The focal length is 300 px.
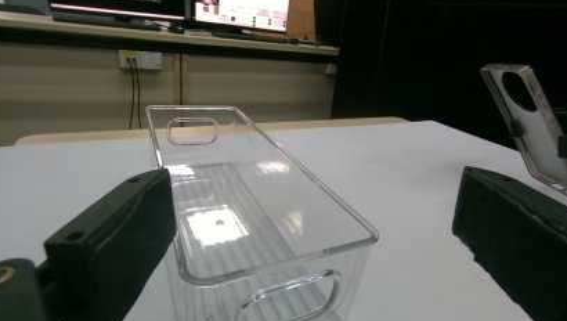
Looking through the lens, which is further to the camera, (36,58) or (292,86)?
(292,86)

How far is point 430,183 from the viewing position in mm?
395

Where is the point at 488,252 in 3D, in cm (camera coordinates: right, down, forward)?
(5.5, 2.5, 8.0)

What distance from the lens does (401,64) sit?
164.4cm

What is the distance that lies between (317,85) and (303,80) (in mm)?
120

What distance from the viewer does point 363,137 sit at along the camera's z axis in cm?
54.6

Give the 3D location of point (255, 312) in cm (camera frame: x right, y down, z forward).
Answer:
(-1.7, 9.3, 18.3)

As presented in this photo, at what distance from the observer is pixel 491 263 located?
0.261 ft

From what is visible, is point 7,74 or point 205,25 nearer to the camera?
point 7,74

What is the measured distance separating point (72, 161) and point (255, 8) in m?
1.777

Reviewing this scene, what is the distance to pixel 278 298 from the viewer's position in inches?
7.65

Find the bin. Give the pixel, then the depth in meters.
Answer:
(260, 223), 0.269 meters

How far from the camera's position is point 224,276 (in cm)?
11.8

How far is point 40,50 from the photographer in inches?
44.60

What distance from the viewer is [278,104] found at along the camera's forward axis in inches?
72.53

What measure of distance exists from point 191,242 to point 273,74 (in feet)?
5.253

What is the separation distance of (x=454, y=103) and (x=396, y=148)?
3.770 ft

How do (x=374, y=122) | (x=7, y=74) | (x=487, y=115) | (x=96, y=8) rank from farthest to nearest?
(x=96, y=8), (x=487, y=115), (x=7, y=74), (x=374, y=122)
